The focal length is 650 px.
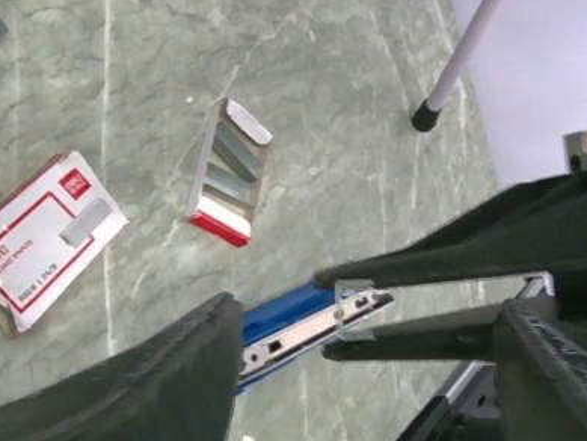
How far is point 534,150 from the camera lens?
66.1 cm

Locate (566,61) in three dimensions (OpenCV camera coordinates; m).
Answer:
(0.272, -0.160, 0.620)

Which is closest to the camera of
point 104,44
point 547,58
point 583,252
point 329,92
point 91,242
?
point 583,252

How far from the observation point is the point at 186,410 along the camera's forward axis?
11.4 centimetres

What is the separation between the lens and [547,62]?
63.1cm

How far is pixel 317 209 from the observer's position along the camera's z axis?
422mm

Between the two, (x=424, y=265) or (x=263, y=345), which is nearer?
(x=424, y=265)

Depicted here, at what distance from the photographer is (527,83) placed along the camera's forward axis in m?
0.65

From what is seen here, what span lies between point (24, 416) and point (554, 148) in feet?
2.12

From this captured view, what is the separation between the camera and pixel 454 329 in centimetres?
15.4

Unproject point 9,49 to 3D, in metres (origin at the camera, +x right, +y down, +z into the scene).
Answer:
(-0.113, -0.069, 0.284)

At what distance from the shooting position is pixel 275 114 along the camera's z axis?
0.40m

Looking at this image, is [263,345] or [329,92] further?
[329,92]

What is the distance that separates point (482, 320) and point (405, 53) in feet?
1.40

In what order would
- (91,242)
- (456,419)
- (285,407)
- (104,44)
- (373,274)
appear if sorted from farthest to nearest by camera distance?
(456,419) > (285,407) > (104,44) > (91,242) > (373,274)

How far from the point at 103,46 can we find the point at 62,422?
10.46 inches

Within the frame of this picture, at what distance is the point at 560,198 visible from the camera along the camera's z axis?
170 mm

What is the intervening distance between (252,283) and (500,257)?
0.23m

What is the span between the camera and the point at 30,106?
287mm

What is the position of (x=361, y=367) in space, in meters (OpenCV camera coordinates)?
(0.046, 0.097, 0.429)

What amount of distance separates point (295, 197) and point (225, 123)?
6.8 centimetres

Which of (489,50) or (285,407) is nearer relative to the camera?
(285,407)

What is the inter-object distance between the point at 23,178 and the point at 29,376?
3.07 inches
